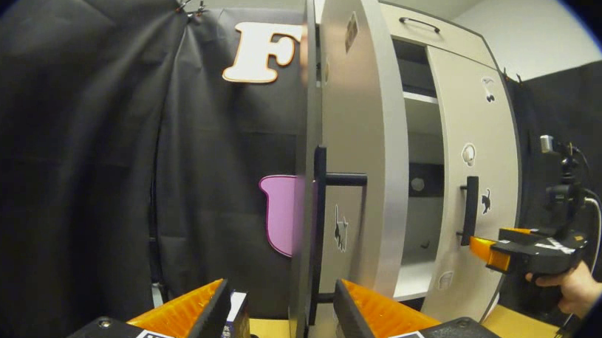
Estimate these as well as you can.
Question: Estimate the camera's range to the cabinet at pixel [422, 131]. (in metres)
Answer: 0.668 metres

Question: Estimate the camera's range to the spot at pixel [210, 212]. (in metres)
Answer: 0.661 metres

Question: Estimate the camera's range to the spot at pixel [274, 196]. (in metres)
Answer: 0.703 metres

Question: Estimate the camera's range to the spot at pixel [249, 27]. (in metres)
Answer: 0.718 metres

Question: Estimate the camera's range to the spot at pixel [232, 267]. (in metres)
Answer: 0.661 metres

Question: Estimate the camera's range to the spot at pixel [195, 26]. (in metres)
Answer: 0.697 metres

